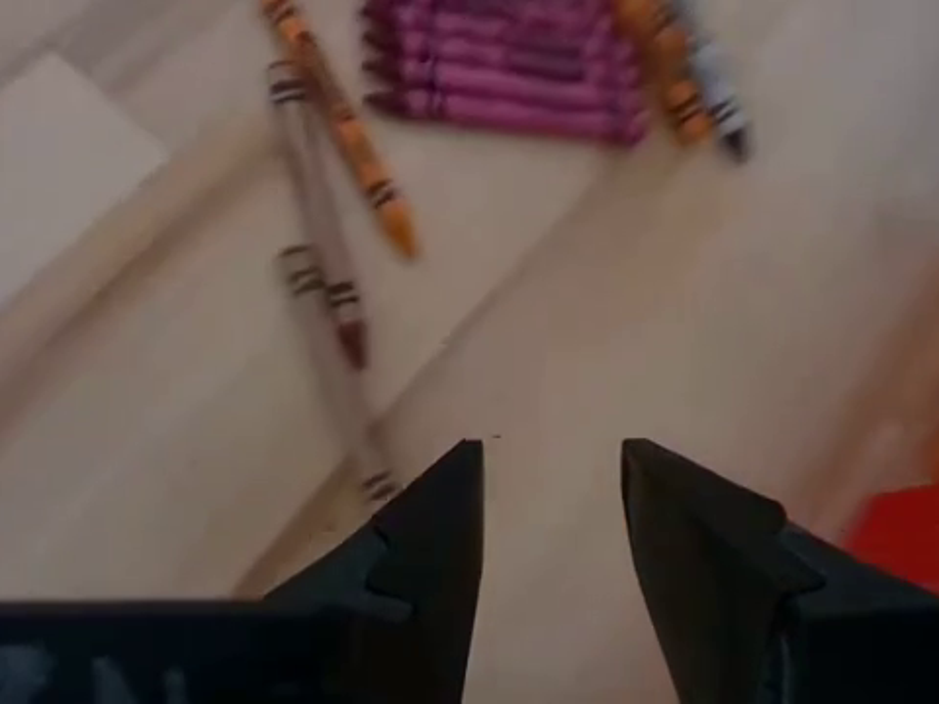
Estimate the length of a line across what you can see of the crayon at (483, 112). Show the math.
Actual size ~ 9.2 cm
Opposite edges: (366, 99), (644, 130)
Size in pixels = sqrt((644 - 366)**2 + (130 - 99)**2) = 280 px
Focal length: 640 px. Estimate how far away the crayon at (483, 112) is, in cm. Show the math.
Distance from the camera = focal length * actual size / size in pixels = 640 * 9.2 / 280 = 21.0 cm
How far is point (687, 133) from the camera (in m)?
0.223
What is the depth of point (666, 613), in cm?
8.6
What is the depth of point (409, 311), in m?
0.193
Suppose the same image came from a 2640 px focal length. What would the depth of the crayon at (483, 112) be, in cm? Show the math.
Distance from the camera = focal length * actual size / size in pixels = 2640 * 9.2 / 280 = 86.7 cm
